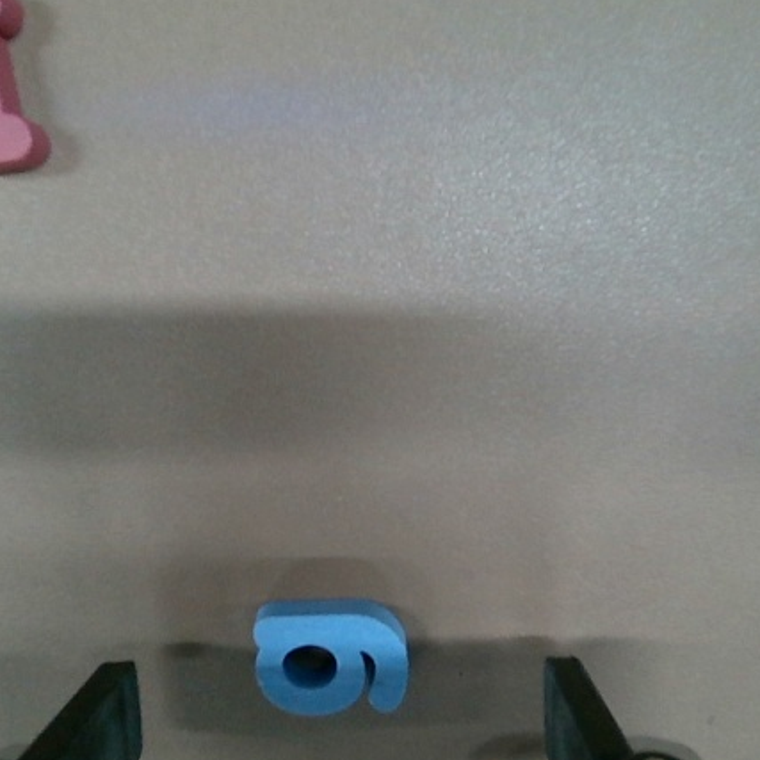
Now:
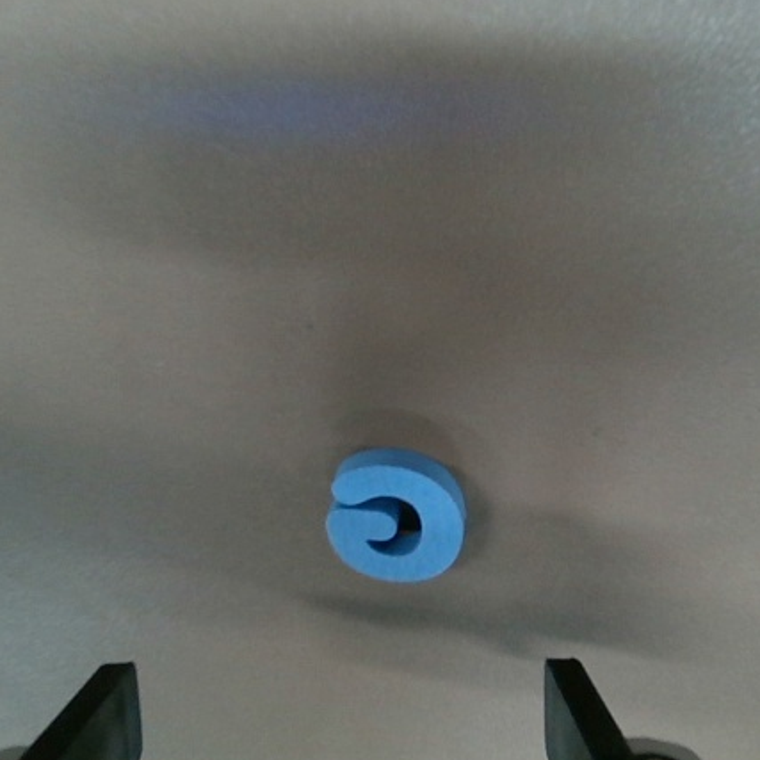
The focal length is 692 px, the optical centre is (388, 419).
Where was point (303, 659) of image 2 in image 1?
out of view
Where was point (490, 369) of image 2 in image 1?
[608, 685]
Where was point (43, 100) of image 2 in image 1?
[171, 507]
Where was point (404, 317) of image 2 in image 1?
[526, 652]
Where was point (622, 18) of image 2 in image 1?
[682, 403]
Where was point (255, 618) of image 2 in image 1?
out of view
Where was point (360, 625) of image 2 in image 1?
out of view
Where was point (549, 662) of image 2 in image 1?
on the gripper
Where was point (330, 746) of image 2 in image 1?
out of view
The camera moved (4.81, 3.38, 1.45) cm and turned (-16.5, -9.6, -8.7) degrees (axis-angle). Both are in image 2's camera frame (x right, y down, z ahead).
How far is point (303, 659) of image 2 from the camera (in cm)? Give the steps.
Same point in image 1: out of view, so can't triangulate
Depth ≈ 18.9 cm
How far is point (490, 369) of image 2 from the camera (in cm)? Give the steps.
Same point in image 1: (608, 685)
Lens distortion: small
With the camera's turn undone = (608, 685) rotated by (16.5, 9.6, 8.7) degrees = (694, 521)
Disparity in x = 694 - 490 = 204 px
Pixels from centre = 694 - 388 = 306 px
Depth = (focal length * move right - pixels from centre * move ahead) / disparity = (692 * 4.81 - 306 * 1.45) / 204 = (3328.52 - 443.7) / 204 = 2884.82 / 204 = 14.1 cm
